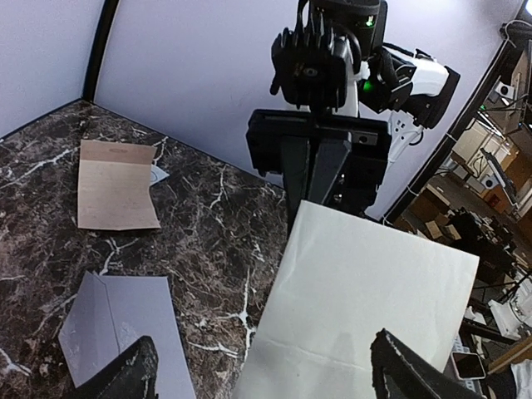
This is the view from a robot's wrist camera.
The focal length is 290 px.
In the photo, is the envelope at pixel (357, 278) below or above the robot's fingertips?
above
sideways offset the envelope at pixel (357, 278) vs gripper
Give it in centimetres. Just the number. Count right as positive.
+3.8
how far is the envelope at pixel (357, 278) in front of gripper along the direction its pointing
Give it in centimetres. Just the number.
2.4
